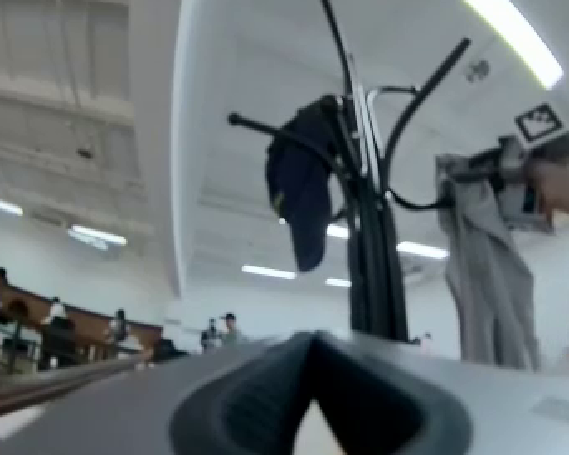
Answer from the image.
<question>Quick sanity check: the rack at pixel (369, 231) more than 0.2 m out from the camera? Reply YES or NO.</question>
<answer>YES.</answer>
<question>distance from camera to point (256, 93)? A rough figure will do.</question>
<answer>2.6 m.</answer>
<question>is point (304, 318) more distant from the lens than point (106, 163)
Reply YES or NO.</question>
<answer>YES.</answer>
